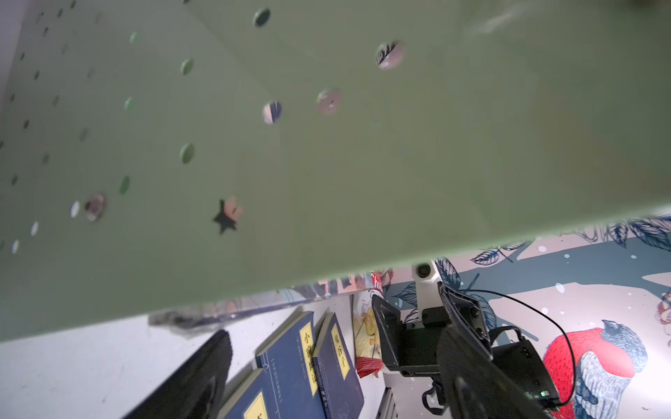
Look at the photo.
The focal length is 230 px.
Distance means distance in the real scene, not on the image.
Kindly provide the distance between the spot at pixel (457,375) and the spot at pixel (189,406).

8.6 cm

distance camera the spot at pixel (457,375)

8.2 cm

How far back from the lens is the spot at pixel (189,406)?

6.9 cm

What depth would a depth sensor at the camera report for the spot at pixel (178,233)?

6.3 cm

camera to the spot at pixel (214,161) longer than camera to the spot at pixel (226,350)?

no

